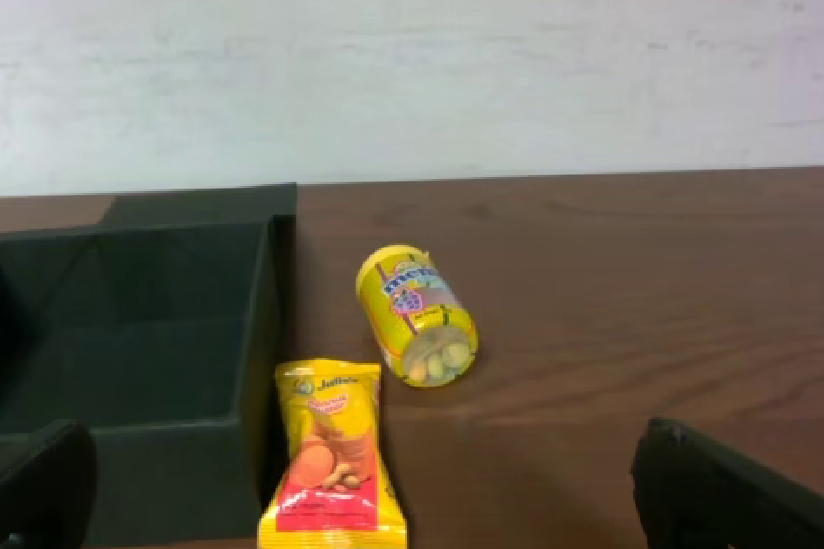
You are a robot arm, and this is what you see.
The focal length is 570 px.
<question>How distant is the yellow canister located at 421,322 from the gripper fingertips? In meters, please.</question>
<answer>0.221 meters</answer>
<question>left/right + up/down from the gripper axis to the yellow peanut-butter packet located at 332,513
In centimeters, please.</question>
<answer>1.1 centimeters to the left, then 13.6 centimeters down</answer>
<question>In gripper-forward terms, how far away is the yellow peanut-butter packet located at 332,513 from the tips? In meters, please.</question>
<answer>0.108 meters</answer>
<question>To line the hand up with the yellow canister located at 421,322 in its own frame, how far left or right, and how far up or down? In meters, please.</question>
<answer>0.035 meters to the right, then 0.092 meters down</answer>
